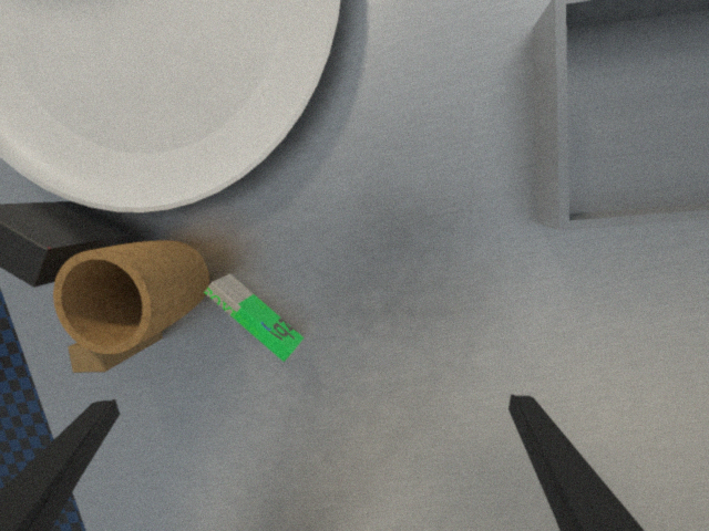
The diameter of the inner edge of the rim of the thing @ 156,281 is 1.6 inches.
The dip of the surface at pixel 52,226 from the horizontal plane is 90°.
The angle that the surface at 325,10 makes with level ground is 32°.
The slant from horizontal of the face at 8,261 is 0°.
